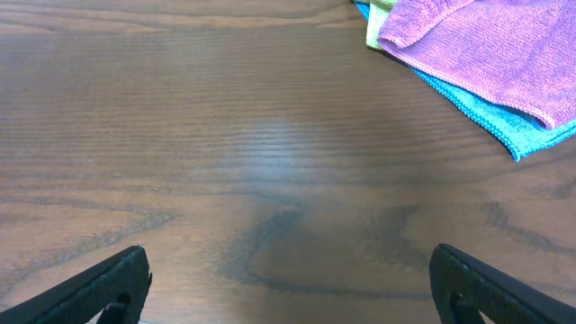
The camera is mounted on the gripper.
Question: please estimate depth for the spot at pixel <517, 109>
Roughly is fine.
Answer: 20 centimeters.

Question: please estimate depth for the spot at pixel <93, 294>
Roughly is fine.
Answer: 7 centimeters.

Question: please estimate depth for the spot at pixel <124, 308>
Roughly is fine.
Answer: 8 centimeters.

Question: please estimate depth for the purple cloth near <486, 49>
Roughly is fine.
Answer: 22 centimeters.

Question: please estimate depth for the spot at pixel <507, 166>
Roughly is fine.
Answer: 21 centimeters.

